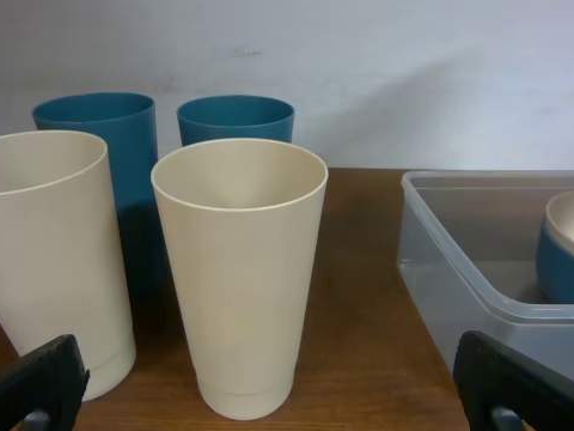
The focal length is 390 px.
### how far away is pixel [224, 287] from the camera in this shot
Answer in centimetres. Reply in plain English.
The distance between the lens and pixel [224, 287] is 19.0cm.

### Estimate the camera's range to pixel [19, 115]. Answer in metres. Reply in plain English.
In this image, the depth of pixel [19, 115] is roughly 0.584m.

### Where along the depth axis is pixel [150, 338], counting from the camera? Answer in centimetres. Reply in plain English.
In camera coordinates, pixel [150, 338] has a depth of 31.6cm.

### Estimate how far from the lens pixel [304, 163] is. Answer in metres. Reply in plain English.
Pixel [304, 163] appears at a camera distance of 0.227m.

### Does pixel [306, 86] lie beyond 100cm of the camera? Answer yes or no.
no

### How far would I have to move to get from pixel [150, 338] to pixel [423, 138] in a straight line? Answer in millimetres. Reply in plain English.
Measured point to point, pixel [150, 338] and pixel [423, 138] are 503mm apart.

